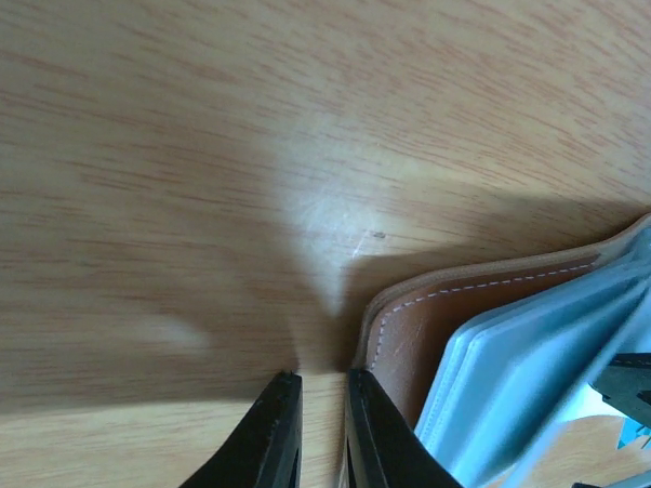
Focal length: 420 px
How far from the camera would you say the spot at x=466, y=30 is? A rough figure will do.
The camera is 6 cm from the spot at x=466, y=30.

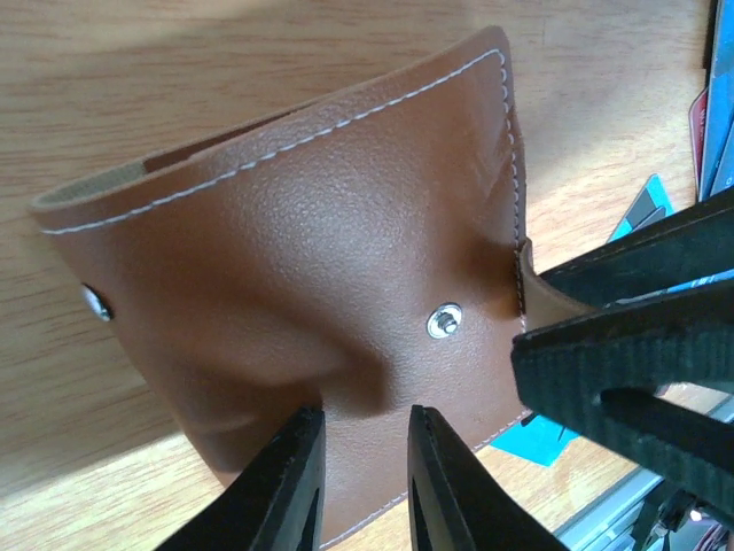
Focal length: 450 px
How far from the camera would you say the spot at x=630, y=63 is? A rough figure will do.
The camera is 12 cm from the spot at x=630, y=63.

